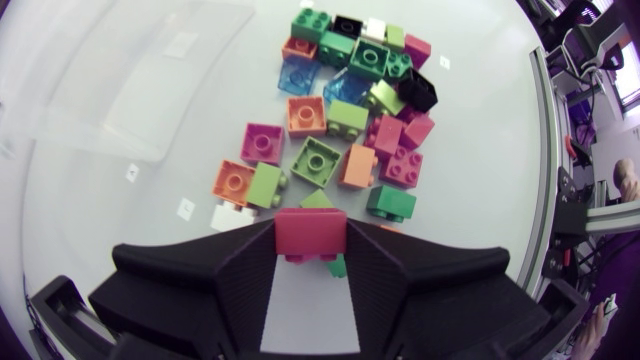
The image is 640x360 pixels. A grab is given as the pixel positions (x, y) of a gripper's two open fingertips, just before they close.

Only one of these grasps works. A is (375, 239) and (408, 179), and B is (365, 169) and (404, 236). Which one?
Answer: A

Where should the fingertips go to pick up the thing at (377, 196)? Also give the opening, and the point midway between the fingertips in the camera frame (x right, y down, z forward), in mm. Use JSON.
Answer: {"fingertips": [[377, 230], [392, 181]], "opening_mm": 46, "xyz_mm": [66, 38, 189]}

